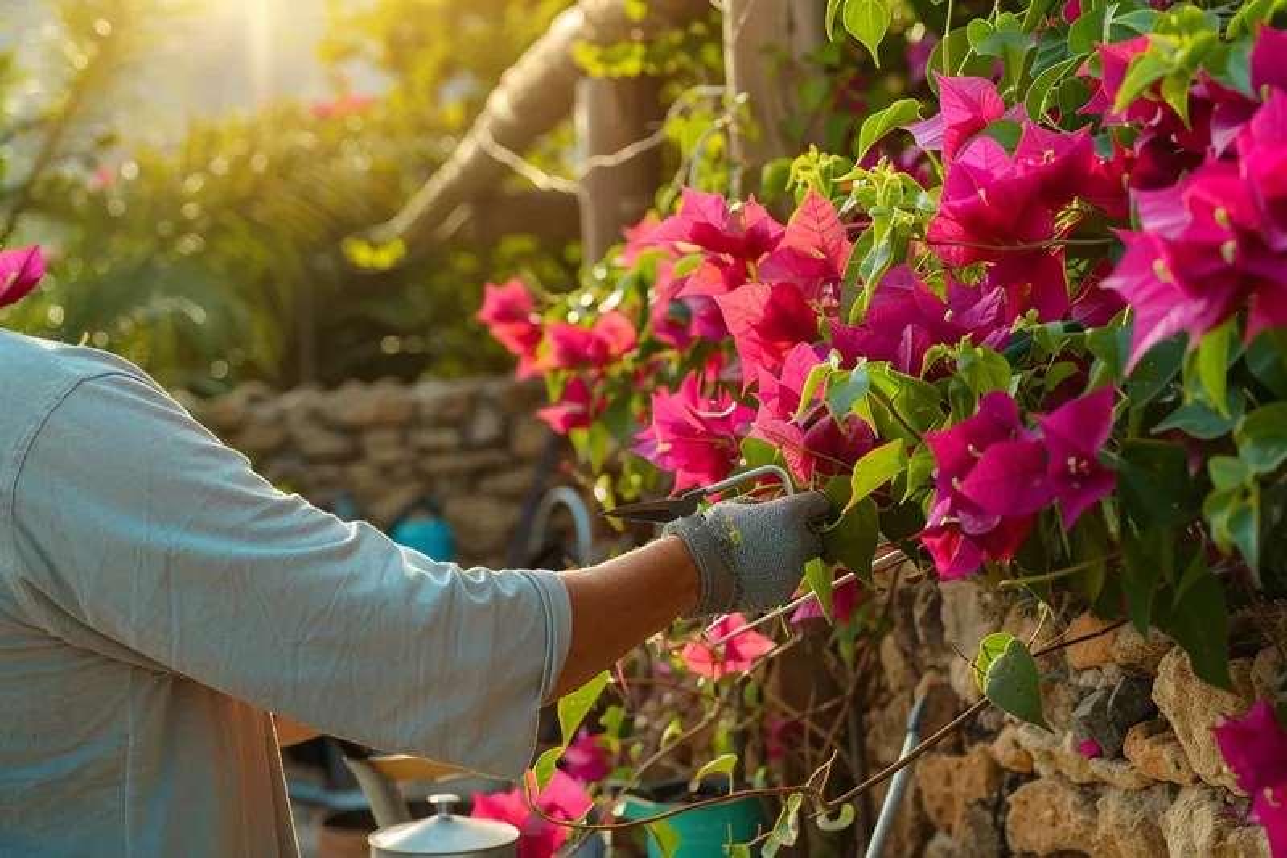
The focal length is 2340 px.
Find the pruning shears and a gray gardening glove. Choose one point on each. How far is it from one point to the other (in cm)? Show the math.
Pruning shears: at (692, 498), depth ~ 181.5 cm
Gray gardening glove: at (752, 551), depth ~ 173.6 cm
Difference across the image ~ 5.6 cm
Depth difference = 181.5 - 173.6 = 7.9 cm
Distance = sqrt(difference across the image**2 + depth difference**2) = sqrt(5.6**2 + 7.9**2) = 9.7 cm
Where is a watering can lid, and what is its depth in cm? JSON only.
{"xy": [443, 834], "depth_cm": 216.4}
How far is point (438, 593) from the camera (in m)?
1.688
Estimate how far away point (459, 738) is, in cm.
170.2
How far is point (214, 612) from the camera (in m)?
1.673
